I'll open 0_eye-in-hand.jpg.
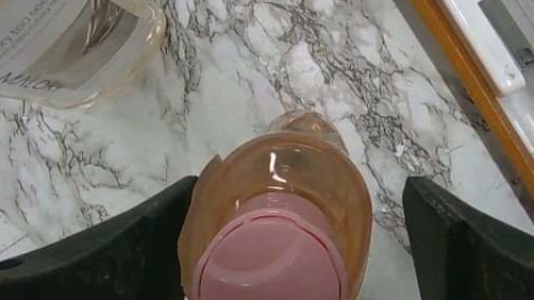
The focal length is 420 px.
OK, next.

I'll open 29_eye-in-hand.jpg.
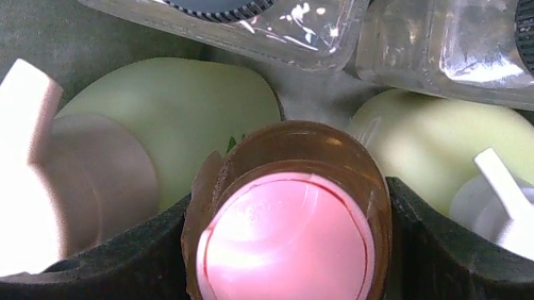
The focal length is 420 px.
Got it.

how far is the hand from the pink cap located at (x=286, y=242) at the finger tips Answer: 70 millimeters from the fingertips.
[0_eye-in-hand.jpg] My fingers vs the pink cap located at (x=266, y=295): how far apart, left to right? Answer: Around 5 millimeters to the left.
